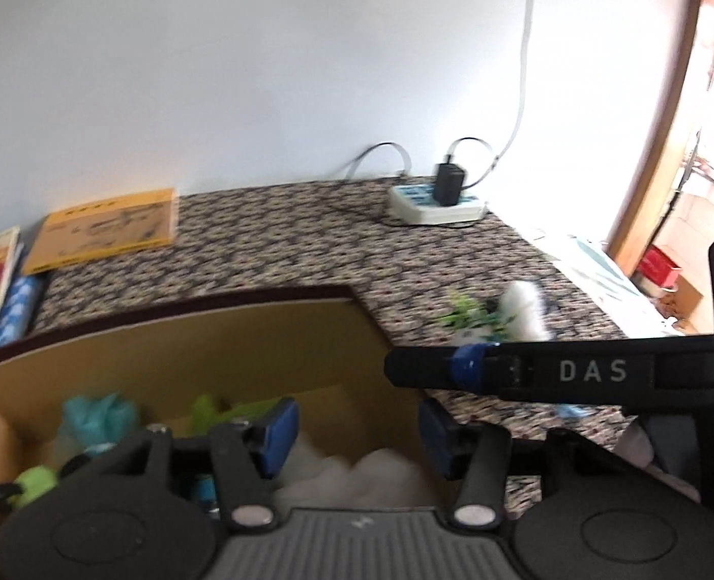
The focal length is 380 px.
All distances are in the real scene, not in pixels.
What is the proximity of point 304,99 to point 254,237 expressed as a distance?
273mm

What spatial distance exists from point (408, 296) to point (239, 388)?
0.238 meters

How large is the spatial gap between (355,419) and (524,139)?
2.743 ft

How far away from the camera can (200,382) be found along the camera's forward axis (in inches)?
10.47

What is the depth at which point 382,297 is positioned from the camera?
44.4 centimetres

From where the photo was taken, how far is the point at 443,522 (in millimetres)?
55

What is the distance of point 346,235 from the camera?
21.53 inches

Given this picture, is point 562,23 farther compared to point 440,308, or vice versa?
point 562,23

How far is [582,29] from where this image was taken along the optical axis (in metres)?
0.667

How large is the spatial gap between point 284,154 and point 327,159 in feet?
0.283

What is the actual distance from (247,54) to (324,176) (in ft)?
0.921

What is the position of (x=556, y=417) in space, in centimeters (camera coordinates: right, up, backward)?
(19.9, -12.5, -32.5)

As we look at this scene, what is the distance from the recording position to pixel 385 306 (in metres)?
0.430

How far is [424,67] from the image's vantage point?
0.634m

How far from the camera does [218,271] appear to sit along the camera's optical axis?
447mm

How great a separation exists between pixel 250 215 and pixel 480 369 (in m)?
0.511

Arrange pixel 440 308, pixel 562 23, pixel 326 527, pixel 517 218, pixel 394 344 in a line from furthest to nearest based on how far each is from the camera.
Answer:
pixel 517 218
pixel 562 23
pixel 440 308
pixel 394 344
pixel 326 527

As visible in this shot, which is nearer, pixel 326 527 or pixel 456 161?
pixel 326 527

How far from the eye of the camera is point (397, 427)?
24.4 cm

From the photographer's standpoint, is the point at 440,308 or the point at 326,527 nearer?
the point at 326,527

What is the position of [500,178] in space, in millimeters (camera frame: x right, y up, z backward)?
(359, 287, -882)

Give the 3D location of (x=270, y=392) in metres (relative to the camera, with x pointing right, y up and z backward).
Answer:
(-0.073, -0.085, -0.302)

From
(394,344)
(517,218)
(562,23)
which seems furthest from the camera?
(517,218)
